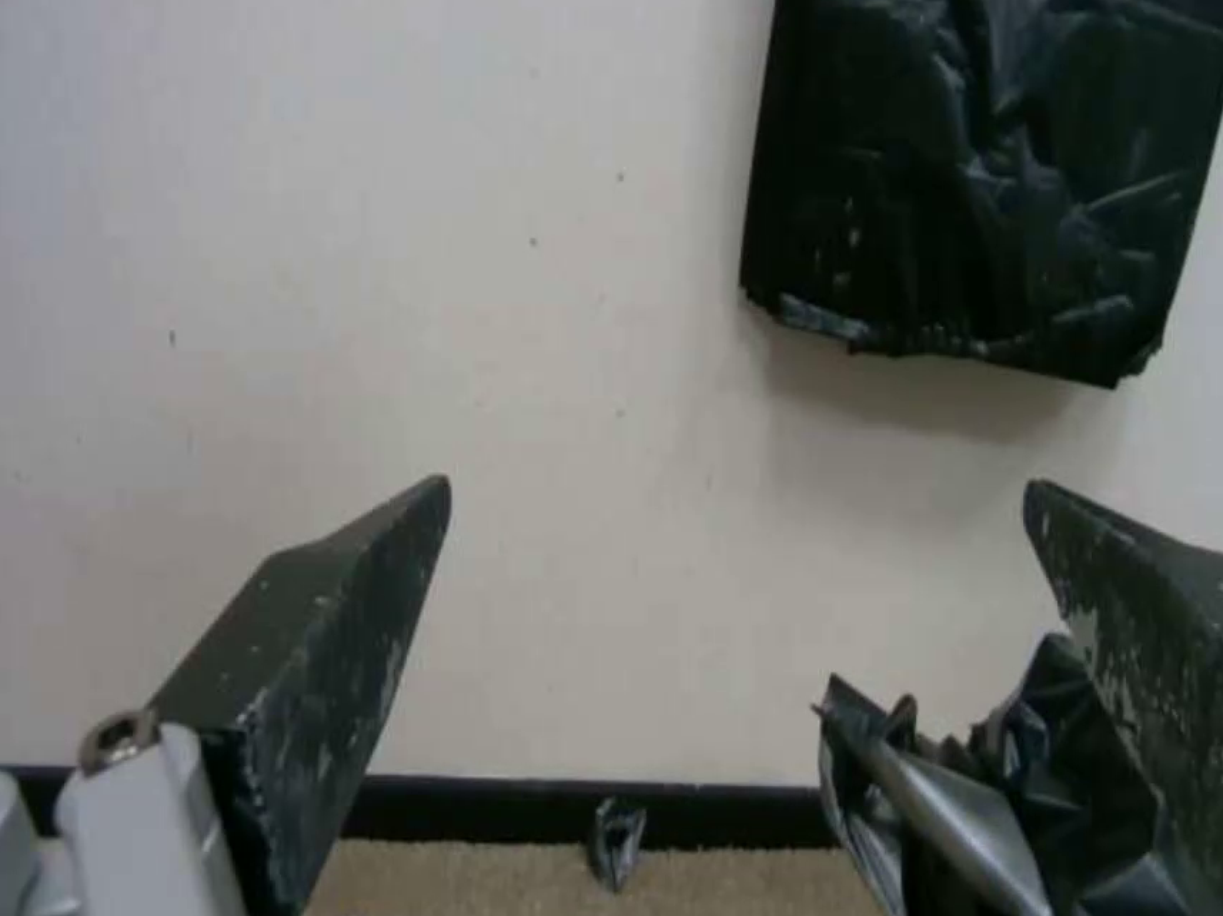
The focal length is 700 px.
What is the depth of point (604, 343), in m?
0.53
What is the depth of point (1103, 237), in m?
0.48
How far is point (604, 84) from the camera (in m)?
0.47
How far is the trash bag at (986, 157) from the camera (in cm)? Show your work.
True span ~ 30.8 cm
Opposite edges: (759, 126), (1202, 188)
Span in the image = sqrt((1202 - 759)**2 + (188 - 126)**2) = 447 px
Distance = focal length * true span / span in the image = 700 * 30.8 / 447 = 48.2 cm
